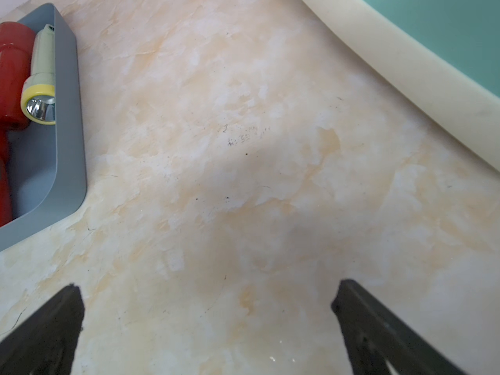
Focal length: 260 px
Input: How far left or right of the fingertips is the grey-blue tray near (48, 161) in centimeters?
Output: left by 17.7
Input: How far in the gripper's pointing direction does the grey-blue tray lie beyond the fingertips in centimeters? Just the number.
Output: 18.4
